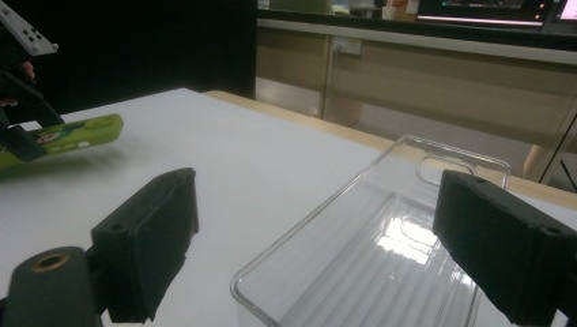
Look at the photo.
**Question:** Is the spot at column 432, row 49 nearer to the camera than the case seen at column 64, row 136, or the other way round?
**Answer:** The case seen at column 64, row 136, I think.

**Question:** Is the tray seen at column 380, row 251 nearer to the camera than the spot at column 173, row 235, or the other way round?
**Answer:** The spot at column 173, row 235, I think.

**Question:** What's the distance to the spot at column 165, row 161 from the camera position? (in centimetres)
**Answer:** Its depth is about 40.1 centimetres.

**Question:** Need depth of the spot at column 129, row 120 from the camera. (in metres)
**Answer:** Roughly 0.520 metres from the viewpoint.

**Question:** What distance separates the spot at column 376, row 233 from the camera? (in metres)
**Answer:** Approximately 0.289 metres.

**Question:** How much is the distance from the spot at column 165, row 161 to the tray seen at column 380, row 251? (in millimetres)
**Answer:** roughly 296 millimetres

